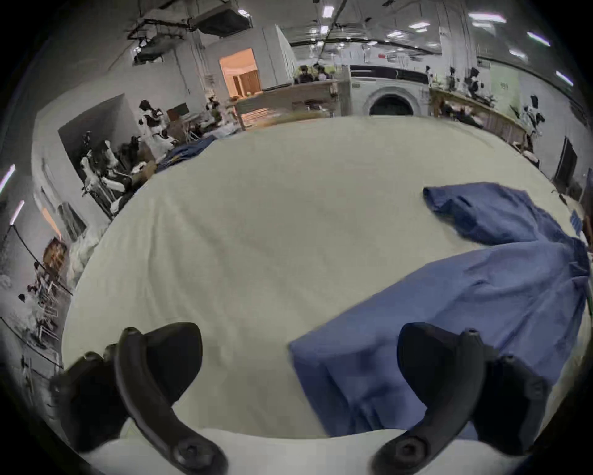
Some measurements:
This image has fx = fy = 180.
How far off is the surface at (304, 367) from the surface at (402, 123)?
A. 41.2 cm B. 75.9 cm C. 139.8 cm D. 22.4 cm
B. 75.9 cm

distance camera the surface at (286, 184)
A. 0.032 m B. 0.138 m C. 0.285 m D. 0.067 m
C. 0.285 m

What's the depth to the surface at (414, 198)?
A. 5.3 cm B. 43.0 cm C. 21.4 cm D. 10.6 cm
C. 21.4 cm

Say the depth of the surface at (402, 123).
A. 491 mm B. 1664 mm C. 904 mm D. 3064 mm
A. 491 mm

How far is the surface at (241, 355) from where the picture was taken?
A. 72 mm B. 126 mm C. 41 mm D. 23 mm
B. 126 mm

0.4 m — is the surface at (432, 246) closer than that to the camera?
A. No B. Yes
B. Yes

